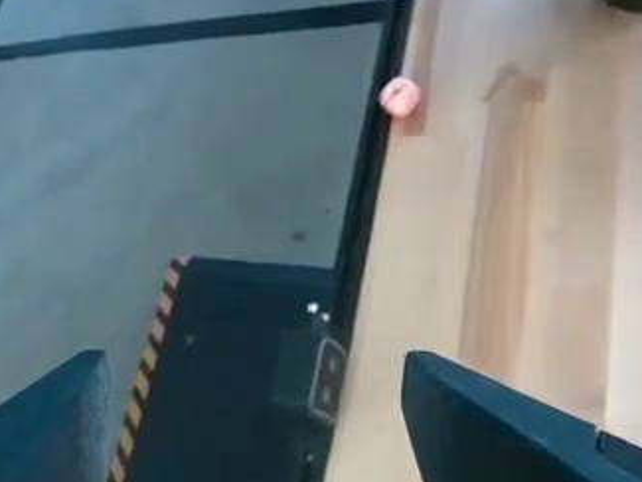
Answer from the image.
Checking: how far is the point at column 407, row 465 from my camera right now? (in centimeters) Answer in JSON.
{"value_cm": 42}
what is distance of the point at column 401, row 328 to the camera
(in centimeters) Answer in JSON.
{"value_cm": 41}
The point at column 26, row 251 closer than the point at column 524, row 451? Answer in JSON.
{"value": false}
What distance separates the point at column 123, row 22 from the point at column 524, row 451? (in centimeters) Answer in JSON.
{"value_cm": 213}
